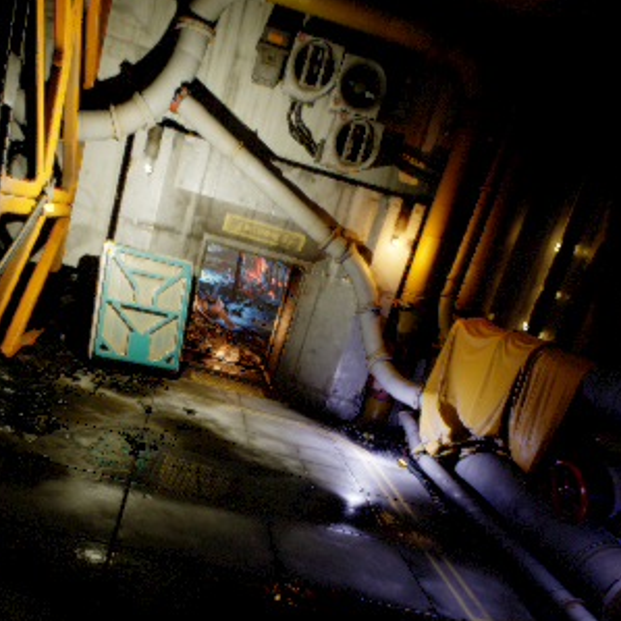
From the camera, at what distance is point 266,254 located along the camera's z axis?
12.9 meters

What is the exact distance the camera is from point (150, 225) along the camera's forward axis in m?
11.8

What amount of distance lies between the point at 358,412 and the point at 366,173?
4.40 meters

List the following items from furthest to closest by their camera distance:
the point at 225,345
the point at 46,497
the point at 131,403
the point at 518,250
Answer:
the point at 225,345, the point at 518,250, the point at 131,403, the point at 46,497

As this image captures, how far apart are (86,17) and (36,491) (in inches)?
346

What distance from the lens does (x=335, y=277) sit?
12.8m

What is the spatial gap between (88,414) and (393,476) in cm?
456

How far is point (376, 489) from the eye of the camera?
8998mm

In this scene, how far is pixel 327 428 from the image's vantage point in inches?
457

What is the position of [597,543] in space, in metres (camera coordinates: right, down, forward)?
(2.99, 2.48, 7.02)

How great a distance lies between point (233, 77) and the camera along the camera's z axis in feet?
40.1

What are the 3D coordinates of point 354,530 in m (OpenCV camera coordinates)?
(0.49, 2.48, 7.21)

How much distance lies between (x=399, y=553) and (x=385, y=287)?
6.38 metres

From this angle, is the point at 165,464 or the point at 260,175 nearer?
the point at 165,464

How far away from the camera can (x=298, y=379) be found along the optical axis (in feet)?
42.7

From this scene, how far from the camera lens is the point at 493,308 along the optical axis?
44.1ft

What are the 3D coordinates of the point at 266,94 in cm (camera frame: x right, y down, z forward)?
(-83, -353, 1235)

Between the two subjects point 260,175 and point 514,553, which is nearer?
point 514,553

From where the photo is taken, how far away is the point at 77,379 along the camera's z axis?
32.2 feet

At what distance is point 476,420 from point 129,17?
8.57 m

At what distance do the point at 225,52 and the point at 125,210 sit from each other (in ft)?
10.1

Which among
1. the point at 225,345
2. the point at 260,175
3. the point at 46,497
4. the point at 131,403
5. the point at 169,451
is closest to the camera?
the point at 46,497

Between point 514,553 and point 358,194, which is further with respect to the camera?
point 358,194
